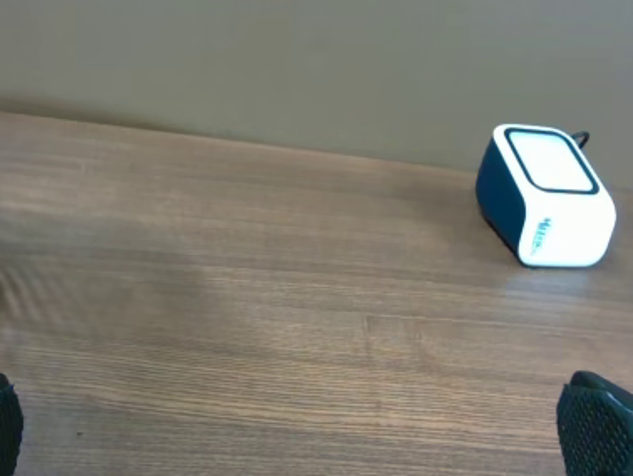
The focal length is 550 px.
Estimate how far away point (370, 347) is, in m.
0.361
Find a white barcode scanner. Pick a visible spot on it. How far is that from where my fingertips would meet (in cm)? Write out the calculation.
Where the fingertips would meet: at (287, 404), depth ≈ 9.5 cm
White barcode scanner: at (546, 203), depth ≈ 45.6 cm
Ahead = object depth - fingertip depth = 45.6 - 9.5 = 36.1 cm
Right of the fingertips ≈ 21.4 cm
Down from the fingertips ≈ -4.0 cm
Straight-line distance = sqrt(ahead^2 + right^2 + down^2) = sqrt(36.1^2 + 21.4^2 + (-4.0)^2) = 42.2 cm
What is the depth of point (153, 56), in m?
0.582
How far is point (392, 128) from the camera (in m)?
0.624
